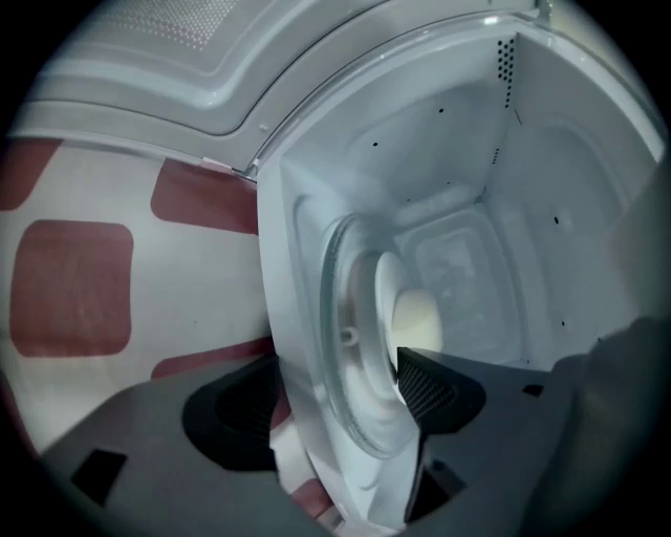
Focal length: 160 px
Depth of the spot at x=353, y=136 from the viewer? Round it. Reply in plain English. The z-distance from the camera to the spot at x=353, y=136 is 9 centimetres.
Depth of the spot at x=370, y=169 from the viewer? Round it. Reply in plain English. The z-distance from the camera to the spot at x=370, y=169 is 14 centimetres.
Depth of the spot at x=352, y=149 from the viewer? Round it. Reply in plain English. The z-distance from the camera to the spot at x=352, y=149 is 10 centimetres.
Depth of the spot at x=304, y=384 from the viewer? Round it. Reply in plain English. The z-distance from the camera to the spot at x=304, y=384 is 7 centimetres.
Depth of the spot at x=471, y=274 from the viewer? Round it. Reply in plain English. The z-distance from the camera to the spot at x=471, y=274 is 23 centimetres.
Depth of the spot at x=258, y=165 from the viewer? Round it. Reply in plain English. The z-distance from the camera to the spot at x=258, y=165 is 10 centimetres.
